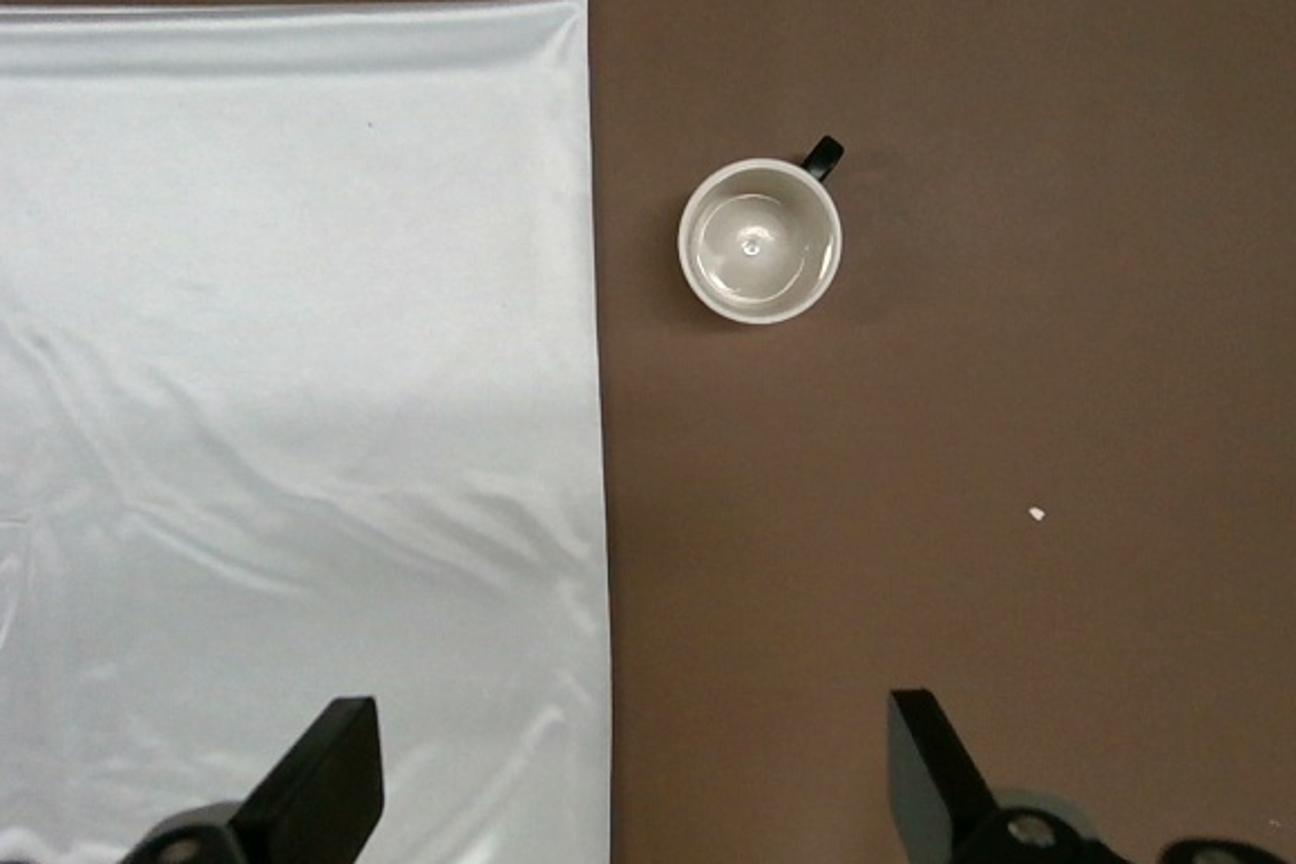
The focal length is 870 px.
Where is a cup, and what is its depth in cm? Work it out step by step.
Location: (760, 231)
Edge pixels: (760, 159), (760, 322)
Apparent size = 322 - 159 = 163 px
Actual size ≈ 10.5 cm
Depth = focal length × actual size / apparent size = 870 × 10.5 / 163 = 56.0 cm
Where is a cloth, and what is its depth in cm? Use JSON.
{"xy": [289, 454], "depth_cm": 60.9}
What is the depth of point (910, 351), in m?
0.597
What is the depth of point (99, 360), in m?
0.604
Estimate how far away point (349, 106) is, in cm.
58.3
